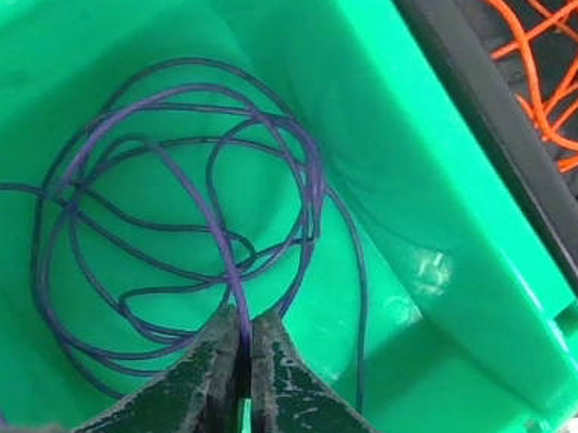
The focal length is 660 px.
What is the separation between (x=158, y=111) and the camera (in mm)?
194

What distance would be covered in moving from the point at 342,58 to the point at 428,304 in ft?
0.309

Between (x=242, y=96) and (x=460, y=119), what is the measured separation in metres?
0.079

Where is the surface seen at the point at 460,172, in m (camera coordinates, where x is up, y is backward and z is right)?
(0.009, -0.135, 0.035)

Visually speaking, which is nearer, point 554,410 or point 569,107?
point 554,410

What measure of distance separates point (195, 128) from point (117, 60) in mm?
29

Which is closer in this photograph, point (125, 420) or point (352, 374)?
point (125, 420)

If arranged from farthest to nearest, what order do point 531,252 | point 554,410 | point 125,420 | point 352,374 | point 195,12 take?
point 352,374, point 195,12, point 554,410, point 531,252, point 125,420

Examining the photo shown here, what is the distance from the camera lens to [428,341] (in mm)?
214

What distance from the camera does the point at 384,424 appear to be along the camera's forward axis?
0.678ft

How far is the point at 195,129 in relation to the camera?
19.7 centimetres

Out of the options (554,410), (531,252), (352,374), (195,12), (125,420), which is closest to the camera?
(125,420)

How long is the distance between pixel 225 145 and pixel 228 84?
18 millimetres

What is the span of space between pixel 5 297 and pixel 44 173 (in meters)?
0.037

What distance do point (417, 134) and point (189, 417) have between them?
7.7 cm

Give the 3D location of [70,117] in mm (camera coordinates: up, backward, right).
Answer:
(28, -188, -63)

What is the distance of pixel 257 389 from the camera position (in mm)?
93

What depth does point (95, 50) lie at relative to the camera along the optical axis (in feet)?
0.564

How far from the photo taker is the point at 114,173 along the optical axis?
192mm

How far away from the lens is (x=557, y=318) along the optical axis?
0.144 meters

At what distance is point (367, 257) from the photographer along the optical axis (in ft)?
0.696

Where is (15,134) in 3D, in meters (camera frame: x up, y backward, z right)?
(0.023, -0.182, -0.076)

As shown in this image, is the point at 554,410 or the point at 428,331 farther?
the point at 428,331
